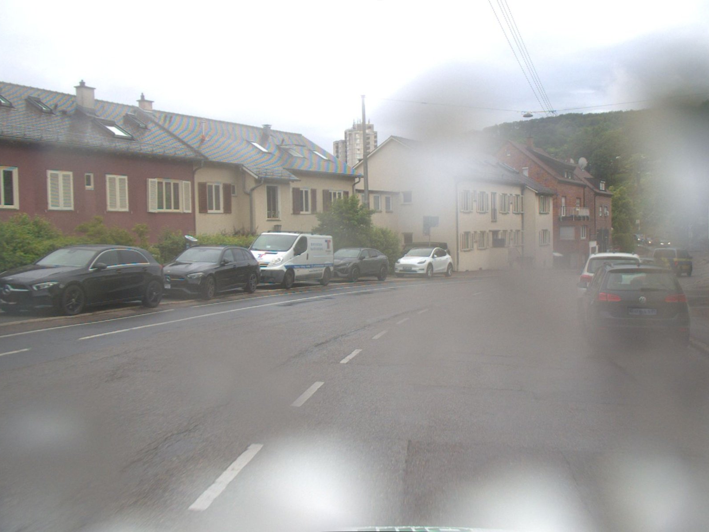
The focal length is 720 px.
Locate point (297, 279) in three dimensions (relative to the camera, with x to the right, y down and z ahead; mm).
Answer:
(-2100, 494, 26301)

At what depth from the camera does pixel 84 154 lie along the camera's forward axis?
96.6 ft

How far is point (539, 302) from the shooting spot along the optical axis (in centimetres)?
2352

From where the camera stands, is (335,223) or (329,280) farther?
(335,223)

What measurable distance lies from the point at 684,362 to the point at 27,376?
363 inches

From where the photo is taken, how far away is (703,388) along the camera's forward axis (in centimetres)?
873

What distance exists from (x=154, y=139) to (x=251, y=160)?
19.1 feet

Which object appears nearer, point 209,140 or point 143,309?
point 143,309

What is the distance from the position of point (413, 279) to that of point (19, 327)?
82.2ft

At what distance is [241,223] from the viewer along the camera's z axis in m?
37.8

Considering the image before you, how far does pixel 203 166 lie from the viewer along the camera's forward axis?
35.0 m

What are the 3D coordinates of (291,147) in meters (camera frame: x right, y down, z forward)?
(-3.91, -7.02, 44.82)

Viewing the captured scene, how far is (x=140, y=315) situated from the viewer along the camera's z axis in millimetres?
16561

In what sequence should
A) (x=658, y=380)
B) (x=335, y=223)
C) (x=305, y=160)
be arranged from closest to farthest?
(x=658, y=380) → (x=335, y=223) → (x=305, y=160)

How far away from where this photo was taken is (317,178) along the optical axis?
43749 mm

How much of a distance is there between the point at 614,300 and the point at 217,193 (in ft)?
90.2

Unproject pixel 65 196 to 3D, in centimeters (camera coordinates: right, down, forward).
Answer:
(-1141, -262, 2868)

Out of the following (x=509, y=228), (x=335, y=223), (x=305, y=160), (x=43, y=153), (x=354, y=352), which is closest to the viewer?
(x=354, y=352)

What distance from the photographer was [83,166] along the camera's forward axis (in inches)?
1160

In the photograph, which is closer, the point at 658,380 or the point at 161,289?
the point at 658,380

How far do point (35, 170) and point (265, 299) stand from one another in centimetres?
1183

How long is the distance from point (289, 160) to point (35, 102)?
1530 cm

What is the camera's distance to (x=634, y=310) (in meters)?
12.1
